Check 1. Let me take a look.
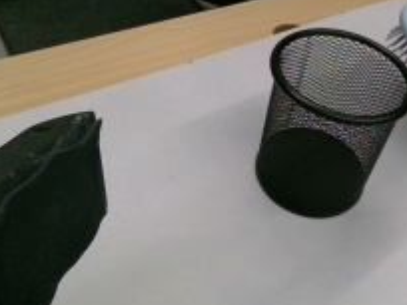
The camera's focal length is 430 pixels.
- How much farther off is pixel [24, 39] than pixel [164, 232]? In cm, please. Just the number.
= 116.8
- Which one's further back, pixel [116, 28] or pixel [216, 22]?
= pixel [116, 28]
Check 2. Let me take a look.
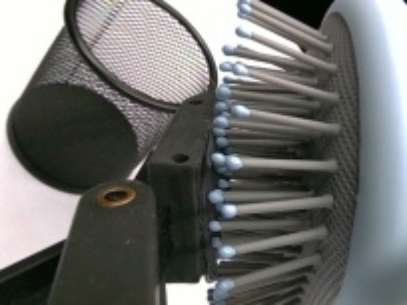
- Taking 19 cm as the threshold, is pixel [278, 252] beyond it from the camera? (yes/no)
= No.
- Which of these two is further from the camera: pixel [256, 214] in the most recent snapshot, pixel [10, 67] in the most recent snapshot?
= pixel [10, 67] in the most recent snapshot
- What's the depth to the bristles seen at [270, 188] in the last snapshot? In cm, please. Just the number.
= 9.0
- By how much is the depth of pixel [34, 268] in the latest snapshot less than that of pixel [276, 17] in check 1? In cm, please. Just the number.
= 43.0
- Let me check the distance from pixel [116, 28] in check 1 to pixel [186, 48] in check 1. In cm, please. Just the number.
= 114.8
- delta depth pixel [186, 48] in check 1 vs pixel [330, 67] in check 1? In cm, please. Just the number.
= 16.1
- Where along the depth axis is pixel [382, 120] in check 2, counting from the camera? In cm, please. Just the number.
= 7.4
